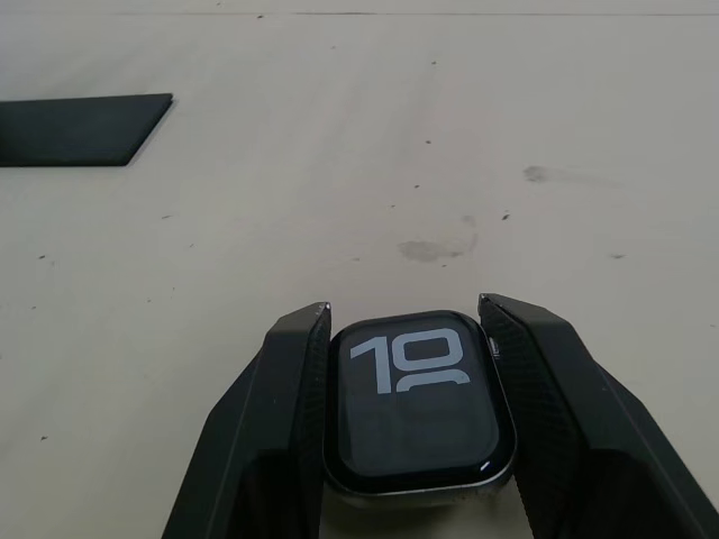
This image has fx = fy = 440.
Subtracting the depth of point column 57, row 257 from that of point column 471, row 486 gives -6.9 cm.
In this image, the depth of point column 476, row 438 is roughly 7.6 cm.
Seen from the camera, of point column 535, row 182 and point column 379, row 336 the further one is point column 535, row 182.
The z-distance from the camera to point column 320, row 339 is 9.1 cm.
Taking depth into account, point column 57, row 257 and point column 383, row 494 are 12.9 cm apart.
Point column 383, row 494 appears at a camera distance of 7.5 cm.
